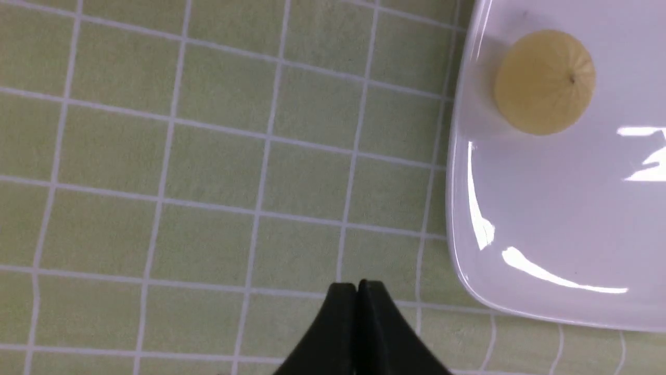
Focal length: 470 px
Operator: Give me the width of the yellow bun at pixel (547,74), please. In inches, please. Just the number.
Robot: 1.9
